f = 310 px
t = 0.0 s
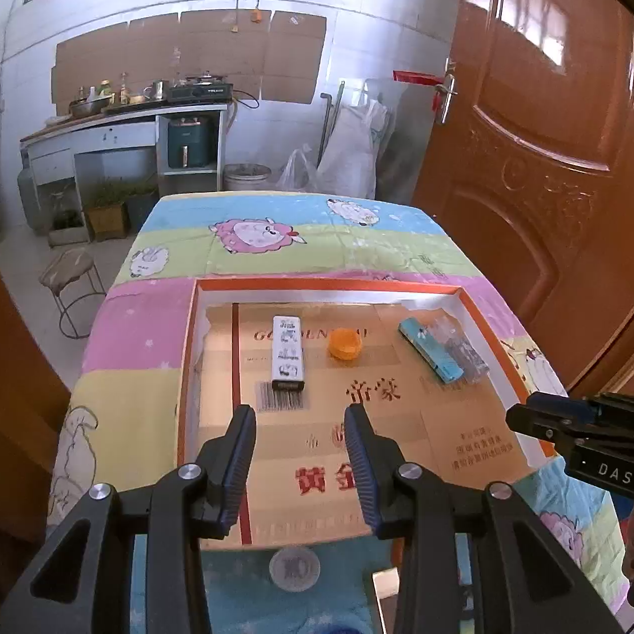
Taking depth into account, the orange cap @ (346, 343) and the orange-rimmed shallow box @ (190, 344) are 133 millimetres apart.
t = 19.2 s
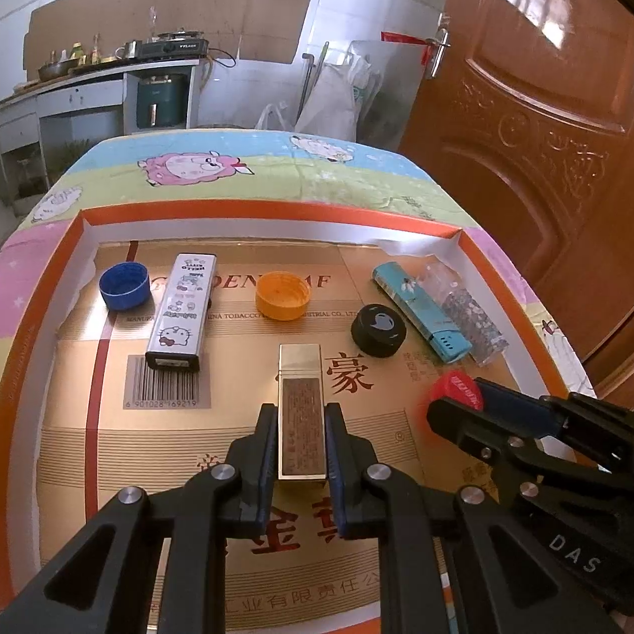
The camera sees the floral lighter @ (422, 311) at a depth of 179 millimetres.
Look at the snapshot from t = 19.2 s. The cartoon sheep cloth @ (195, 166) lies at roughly 286 millimetres from the camera.
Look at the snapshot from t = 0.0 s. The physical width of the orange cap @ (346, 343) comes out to 32 millimetres.
